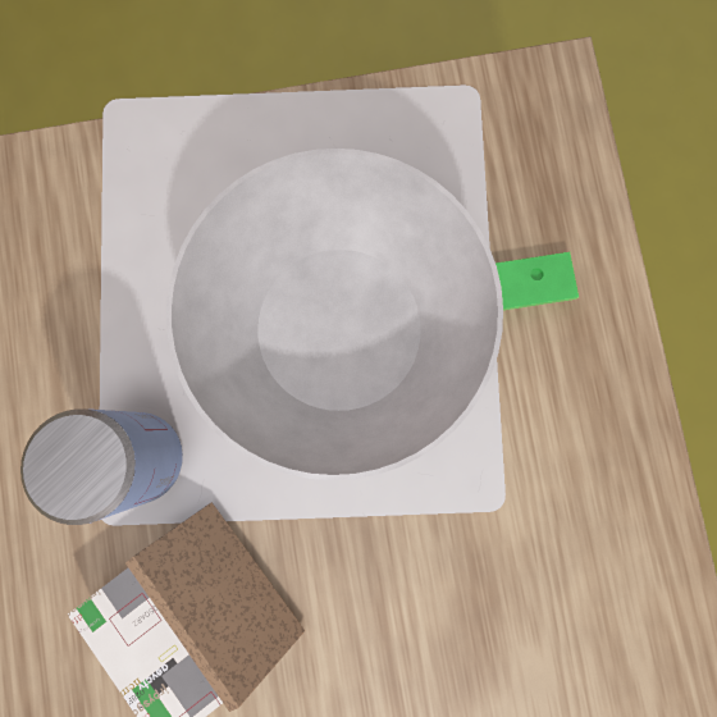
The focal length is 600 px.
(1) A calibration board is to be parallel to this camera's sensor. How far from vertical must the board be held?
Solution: 84 degrees
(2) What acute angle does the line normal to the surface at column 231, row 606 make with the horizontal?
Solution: 39 degrees
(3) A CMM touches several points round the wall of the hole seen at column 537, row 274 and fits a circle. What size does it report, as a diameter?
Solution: 1.1 centimeters
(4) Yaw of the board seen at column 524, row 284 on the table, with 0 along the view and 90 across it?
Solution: 85 degrees
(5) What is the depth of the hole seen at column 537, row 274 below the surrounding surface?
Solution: 0.5 centimeters
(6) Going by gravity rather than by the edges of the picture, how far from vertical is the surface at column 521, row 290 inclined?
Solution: 90 degrees
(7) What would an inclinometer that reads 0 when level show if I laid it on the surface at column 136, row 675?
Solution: 0 degrees
